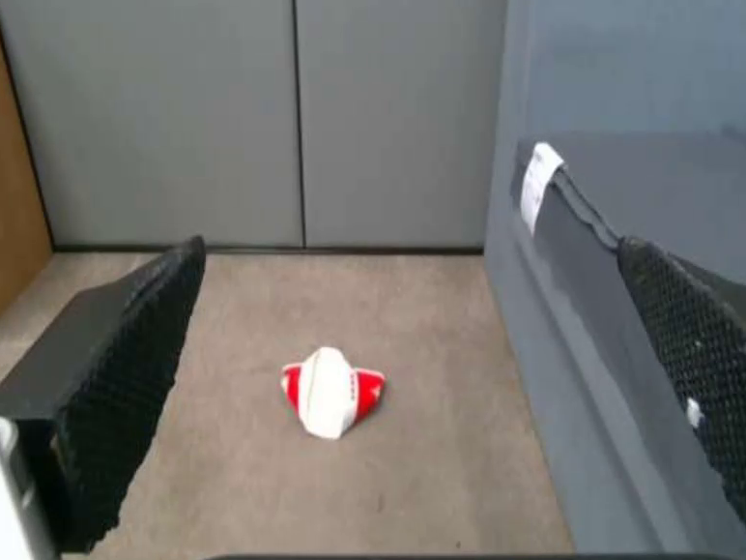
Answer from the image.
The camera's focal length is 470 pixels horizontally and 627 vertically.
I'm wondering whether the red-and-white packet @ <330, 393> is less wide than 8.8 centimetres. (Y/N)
N
